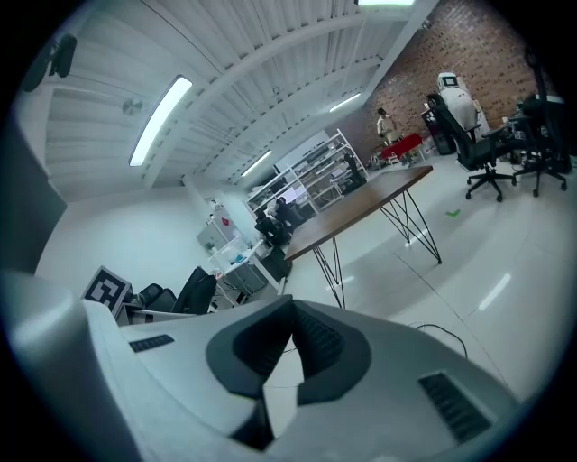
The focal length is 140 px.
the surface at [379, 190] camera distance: 2ft
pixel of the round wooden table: Not in frame
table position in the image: [361, 209]
